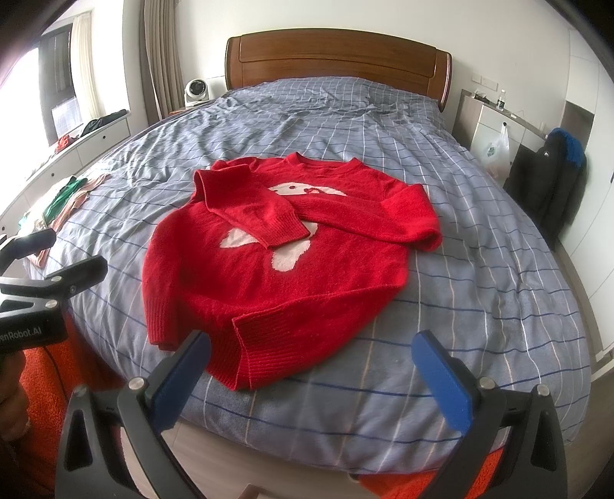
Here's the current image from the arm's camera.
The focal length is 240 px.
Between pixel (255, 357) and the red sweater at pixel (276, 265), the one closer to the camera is pixel (255, 357).
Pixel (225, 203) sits 0.342 m from the camera.
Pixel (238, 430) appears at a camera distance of 0.184 m.
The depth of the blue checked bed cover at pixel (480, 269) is 0.296 m.
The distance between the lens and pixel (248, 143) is 0.550 m.
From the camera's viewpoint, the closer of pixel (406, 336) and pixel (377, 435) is pixel (377, 435).
